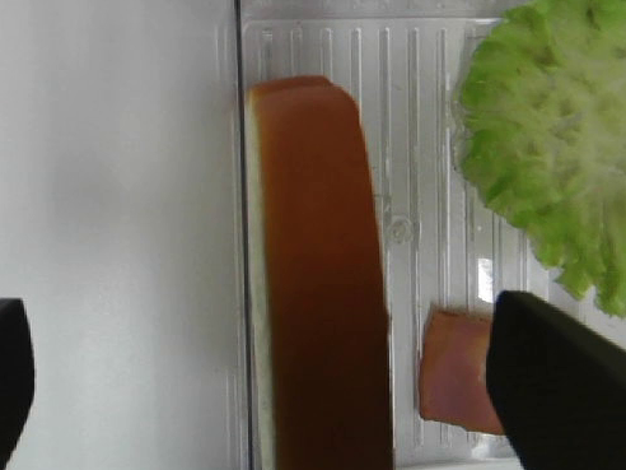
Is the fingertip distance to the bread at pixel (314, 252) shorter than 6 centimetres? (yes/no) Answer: yes
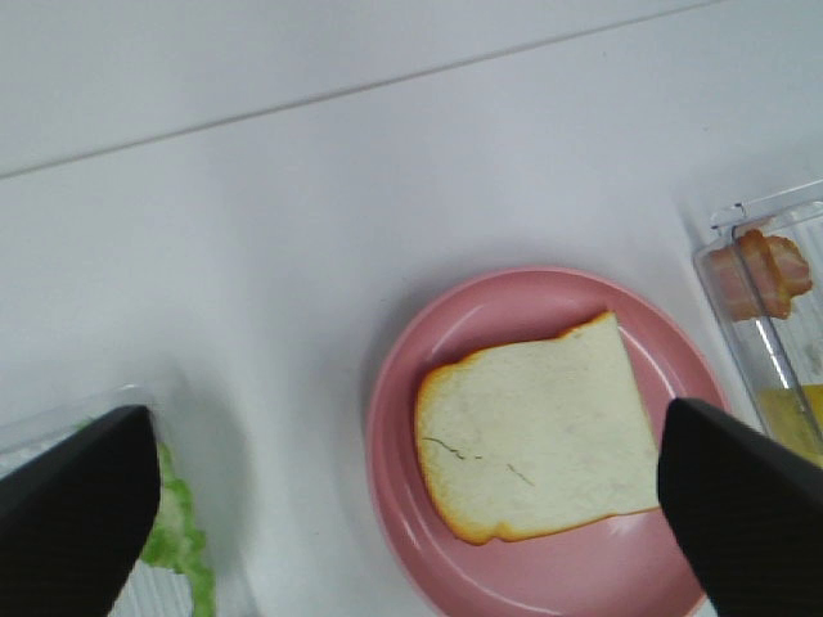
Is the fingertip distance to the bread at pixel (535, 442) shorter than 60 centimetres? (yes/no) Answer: yes
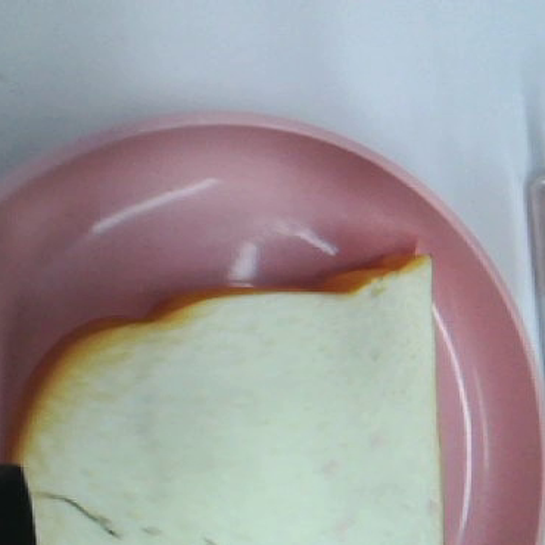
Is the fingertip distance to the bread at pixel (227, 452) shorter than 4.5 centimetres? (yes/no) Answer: no
